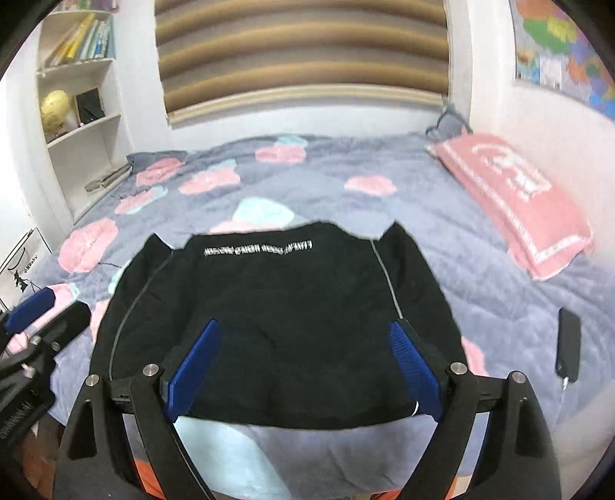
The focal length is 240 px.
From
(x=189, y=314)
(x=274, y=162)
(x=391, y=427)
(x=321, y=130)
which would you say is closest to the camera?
(x=391, y=427)

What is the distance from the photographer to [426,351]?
0.263 ft

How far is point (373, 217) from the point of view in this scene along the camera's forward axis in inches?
21.95

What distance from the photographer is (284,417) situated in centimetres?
22.1

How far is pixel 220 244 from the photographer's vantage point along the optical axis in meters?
0.374

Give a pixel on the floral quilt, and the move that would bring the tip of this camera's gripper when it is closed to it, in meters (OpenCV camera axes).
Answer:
[345,215], offset (0.093, -0.132, 0.441)

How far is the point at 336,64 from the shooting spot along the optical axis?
2.498 feet

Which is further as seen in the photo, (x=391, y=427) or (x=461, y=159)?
(x=461, y=159)

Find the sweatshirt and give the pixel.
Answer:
[276, 326]

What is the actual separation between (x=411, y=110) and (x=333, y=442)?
1.233 m

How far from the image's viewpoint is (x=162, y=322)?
274 millimetres

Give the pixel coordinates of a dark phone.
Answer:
(569,350)

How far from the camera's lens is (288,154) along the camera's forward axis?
911 millimetres

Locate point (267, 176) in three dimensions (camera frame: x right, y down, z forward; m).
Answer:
(-0.140, -0.274, 0.787)

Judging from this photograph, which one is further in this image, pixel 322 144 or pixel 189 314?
pixel 322 144

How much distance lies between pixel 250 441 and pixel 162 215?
0.666 metres

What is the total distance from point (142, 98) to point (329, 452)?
1478mm

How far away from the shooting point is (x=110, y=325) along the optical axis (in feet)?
0.829

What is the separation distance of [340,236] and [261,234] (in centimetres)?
13.0

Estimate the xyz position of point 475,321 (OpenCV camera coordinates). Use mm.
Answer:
(273, 108, 300)
